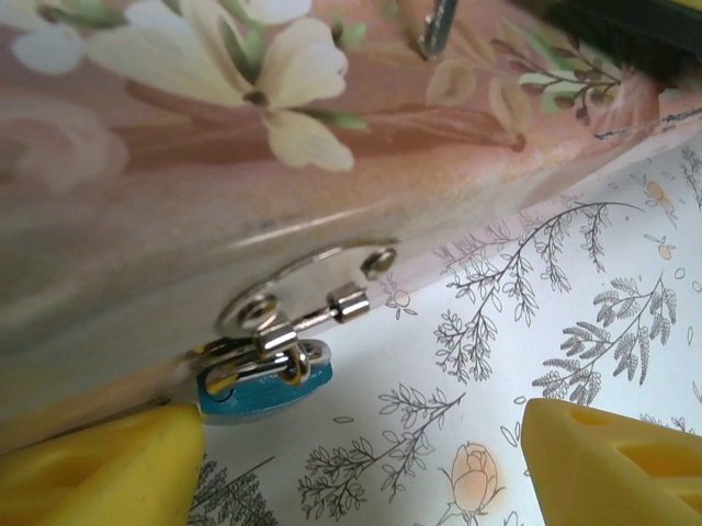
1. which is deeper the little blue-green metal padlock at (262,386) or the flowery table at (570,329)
the flowery table
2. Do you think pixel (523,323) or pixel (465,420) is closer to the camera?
pixel (465,420)
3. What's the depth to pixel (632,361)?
17.2cm
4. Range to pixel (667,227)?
22.4cm
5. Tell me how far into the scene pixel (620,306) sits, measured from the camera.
18.3cm
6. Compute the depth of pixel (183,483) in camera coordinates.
8.4cm
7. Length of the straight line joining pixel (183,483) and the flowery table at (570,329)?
14.5cm
